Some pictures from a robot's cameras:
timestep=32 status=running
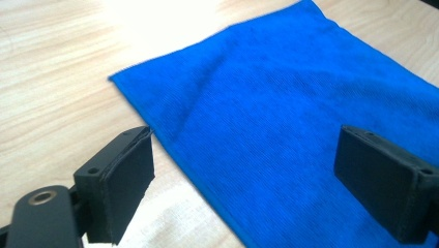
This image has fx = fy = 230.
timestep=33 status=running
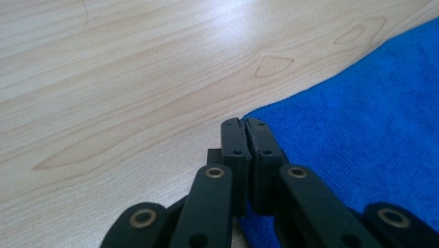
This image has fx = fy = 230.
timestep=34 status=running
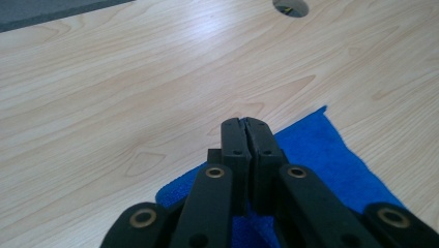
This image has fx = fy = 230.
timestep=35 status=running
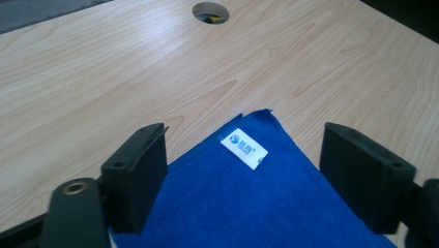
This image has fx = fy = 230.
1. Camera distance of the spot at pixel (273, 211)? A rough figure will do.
approx. 17 cm
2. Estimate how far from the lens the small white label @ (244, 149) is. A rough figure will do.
approx. 19 cm
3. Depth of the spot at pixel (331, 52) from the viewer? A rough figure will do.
approx. 29 cm
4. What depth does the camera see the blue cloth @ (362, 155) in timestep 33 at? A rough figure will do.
approx. 10 cm
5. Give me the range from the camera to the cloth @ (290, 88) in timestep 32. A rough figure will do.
approx. 23 cm
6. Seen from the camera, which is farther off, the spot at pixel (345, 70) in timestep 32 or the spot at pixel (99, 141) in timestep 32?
the spot at pixel (345, 70) in timestep 32
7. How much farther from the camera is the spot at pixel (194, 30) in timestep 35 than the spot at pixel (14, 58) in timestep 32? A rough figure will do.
7 cm
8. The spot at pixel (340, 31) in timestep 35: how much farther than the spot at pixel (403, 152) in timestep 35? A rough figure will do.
approx. 10 cm
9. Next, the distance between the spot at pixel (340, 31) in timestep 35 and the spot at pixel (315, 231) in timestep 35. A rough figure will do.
approx. 28 cm
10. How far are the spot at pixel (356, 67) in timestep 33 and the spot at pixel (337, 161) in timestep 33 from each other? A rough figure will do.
approx. 8 cm
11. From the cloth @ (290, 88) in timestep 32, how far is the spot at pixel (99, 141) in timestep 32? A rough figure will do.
approx. 18 cm
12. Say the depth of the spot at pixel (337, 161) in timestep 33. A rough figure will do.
approx. 10 cm
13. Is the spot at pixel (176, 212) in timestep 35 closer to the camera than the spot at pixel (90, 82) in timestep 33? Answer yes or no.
no
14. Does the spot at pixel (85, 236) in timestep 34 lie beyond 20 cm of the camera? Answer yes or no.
no
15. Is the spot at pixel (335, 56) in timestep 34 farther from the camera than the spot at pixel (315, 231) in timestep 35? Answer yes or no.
yes
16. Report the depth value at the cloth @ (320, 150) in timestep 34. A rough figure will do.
approx. 19 cm
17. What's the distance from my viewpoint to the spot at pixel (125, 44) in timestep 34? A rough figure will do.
approx. 22 cm
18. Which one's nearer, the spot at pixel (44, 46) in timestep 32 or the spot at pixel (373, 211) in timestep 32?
the spot at pixel (373, 211) in timestep 32
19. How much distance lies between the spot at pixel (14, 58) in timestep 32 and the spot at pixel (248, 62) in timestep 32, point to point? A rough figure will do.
approx. 22 cm
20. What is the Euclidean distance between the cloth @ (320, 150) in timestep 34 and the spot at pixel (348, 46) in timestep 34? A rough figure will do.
approx. 15 cm
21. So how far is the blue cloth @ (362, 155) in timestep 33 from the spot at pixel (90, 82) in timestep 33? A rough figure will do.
approx. 15 cm
